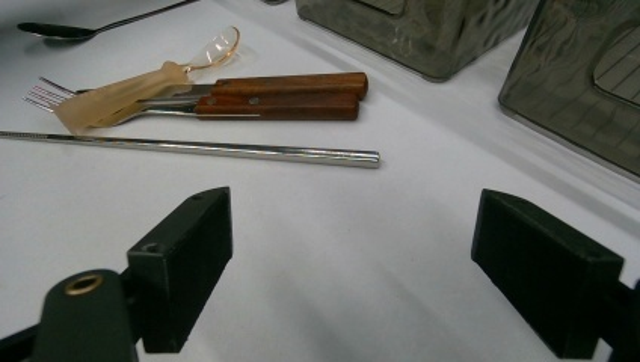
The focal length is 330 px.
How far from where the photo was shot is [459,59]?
201 mm

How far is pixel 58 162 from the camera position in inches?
7.48

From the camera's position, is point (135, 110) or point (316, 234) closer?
point (316, 234)

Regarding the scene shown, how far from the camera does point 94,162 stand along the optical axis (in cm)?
18.7

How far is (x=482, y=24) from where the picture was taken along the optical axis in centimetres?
19.4

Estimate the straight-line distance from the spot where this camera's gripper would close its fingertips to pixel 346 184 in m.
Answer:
0.050

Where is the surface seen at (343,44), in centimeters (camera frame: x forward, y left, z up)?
(24.4, -1.8, 10.2)

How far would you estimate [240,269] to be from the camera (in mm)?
138

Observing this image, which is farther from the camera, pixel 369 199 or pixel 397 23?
pixel 397 23

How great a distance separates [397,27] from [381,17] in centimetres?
1.4

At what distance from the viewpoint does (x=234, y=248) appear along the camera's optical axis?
0.475 ft

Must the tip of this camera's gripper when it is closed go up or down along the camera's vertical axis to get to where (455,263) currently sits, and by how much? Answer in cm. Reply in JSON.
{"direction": "down", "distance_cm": 2.7}

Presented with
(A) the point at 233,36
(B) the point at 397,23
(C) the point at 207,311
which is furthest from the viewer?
(A) the point at 233,36

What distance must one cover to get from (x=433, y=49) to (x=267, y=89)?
0.333ft

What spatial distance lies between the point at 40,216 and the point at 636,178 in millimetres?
288

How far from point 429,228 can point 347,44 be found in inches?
6.31

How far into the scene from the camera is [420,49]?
0.656 feet

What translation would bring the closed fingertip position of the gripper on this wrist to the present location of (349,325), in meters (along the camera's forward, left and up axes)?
(0.008, -0.002, -0.047)

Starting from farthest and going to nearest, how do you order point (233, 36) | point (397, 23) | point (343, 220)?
point (233, 36)
point (397, 23)
point (343, 220)

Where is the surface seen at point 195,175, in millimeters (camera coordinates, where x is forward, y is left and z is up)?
(174, 66, 3)

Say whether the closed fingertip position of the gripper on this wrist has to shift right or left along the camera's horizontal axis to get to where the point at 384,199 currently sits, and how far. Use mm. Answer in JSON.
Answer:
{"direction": "right", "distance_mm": 21}

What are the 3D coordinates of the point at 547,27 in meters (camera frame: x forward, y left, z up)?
(0.146, -0.102, 0.069)

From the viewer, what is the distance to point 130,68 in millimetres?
249

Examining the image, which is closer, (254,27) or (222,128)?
(222,128)

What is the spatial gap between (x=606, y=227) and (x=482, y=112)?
0.081 meters

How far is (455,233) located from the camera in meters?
0.140

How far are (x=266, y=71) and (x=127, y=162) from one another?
107 mm
